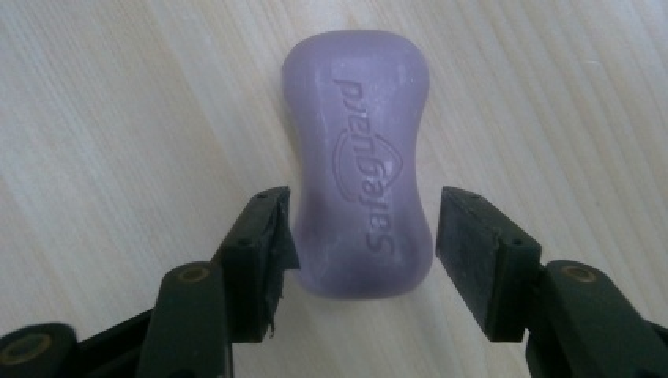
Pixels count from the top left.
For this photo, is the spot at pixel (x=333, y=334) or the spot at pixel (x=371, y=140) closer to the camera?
the spot at pixel (x=371, y=140)
